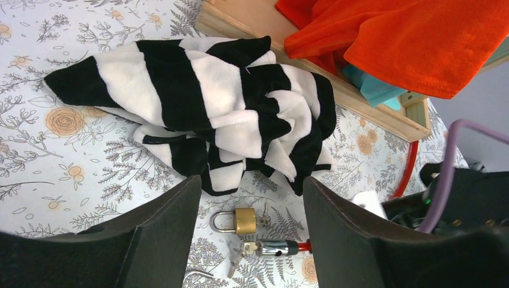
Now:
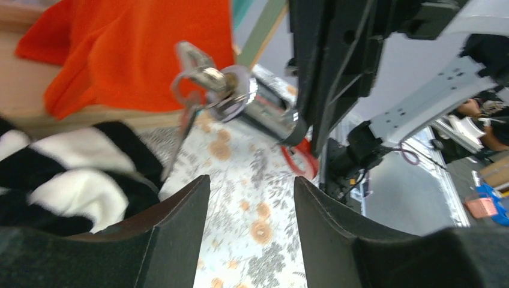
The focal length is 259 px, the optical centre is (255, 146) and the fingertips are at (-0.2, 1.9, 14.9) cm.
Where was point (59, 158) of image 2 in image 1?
[290, 81]
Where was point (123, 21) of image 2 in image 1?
[404, 11]
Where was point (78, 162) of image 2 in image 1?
[298, 89]
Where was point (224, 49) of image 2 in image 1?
[475, 62]
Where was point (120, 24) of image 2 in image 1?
[400, 13]
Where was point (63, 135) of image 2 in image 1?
[296, 69]
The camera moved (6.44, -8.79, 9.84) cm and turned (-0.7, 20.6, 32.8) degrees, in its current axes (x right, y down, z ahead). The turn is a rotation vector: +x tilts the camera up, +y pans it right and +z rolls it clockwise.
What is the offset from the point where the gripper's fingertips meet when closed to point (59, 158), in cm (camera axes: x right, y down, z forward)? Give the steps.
In image 1: (290, 81)
Lens distortion: small
Corrected for the turn = (290, 81) rotated by (0.7, -20.6, -32.8) degrees = (156, 93)
Parallax in x = 156 - 59 = 97 px
Pixels from centre = 156 - 255 = -99 px
Depth = (focal length * move right - pixels from centre * move ahead) / parallax = (259 * 6.44 - (-99) * 9.84) / 97 = (1667.96 - (-974.16)) / 97 = 2642.12 / 97 = 27.2 cm
Right of the camera ~ -20.9 cm
Down from the camera ~ 1.3 cm
Offset = (right, down, depth) - fingertips = (-20.9, 1.3, 27.2) - (-0.2, 1.9, 14.9) = (-20.7, -0.6, 12.3) cm
Between the fingers? no
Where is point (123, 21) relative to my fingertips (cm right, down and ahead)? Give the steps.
In image 1: (404, 11)
Lens distortion: small
Corrected for the turn = (404, 11) rotated by (0.7, -20.6, -32.8) degrees = (216, -13)
Parallax in x = 216 - 123 = 93 px
Pixels from centre = 216 - 255 = -39 px
Depth = (focal length * move right - pixels from centre * move ahead) / parallax = (259 * 6.44 - (-39) * 9.84) / 93 = (1667.96 - (-383.76)) / 93 = 2051.72 / 93 = 22.1 cm
Right of the camera ~ -11.5 cm
Down from the camera ~ -10.8 cm
Offset = (right, down, depth) - fingertips = (-11.5, -10.8, 22.1) - (-0.2, 1.9, 14.9) = (-11.3, -12.7, 7.2) cm
Between the fingers? no
